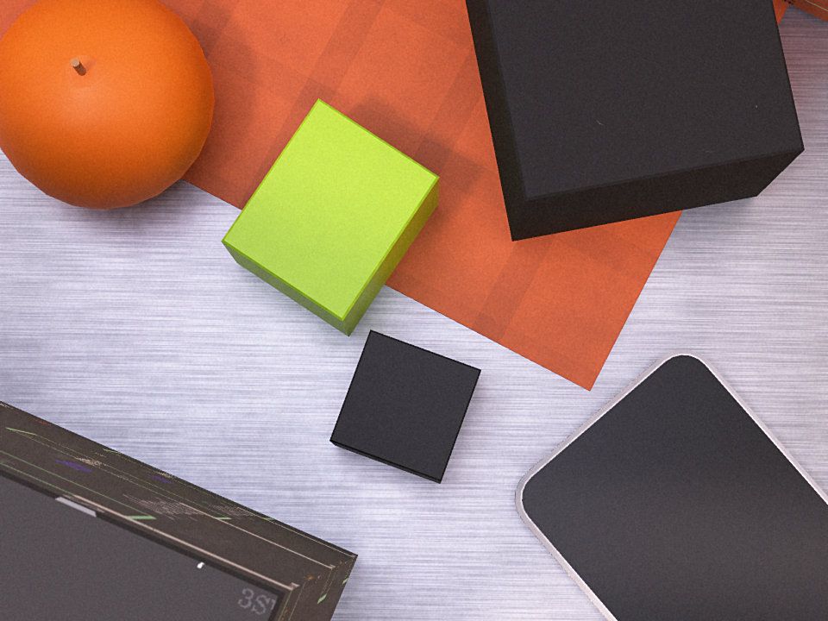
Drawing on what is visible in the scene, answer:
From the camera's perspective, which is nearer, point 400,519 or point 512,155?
point 512,155

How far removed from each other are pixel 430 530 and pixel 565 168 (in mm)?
131

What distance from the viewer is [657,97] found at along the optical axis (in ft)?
1.605

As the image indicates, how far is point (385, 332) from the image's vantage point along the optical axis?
556 millimetres

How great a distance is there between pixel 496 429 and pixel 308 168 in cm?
10.5

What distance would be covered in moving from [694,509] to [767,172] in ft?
0.351

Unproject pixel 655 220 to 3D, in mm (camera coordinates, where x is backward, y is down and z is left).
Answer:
(-558, -29, -78)

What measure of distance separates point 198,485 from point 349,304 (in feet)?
0.281

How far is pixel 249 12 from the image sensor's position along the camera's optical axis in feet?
1.861

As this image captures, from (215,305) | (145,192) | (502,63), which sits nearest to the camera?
(502,63)

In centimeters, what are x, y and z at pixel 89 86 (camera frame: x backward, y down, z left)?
(-50.0, -6.4, 9.3)

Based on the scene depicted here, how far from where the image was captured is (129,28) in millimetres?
507

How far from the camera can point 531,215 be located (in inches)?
20.18

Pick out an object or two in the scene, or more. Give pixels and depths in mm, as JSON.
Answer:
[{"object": "block", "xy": [333, 217], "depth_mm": 513}]

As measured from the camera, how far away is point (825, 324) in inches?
21.87

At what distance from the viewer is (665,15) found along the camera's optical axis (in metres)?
0.492

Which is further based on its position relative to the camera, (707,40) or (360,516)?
(360,516)

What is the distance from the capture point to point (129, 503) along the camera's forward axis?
1.036 feet
